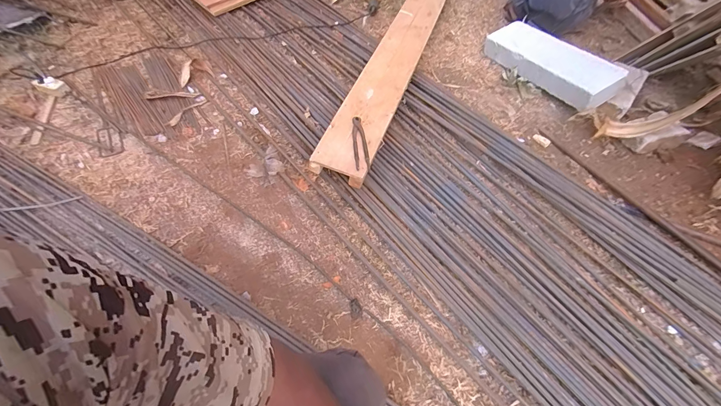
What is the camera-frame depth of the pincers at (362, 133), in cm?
102.1
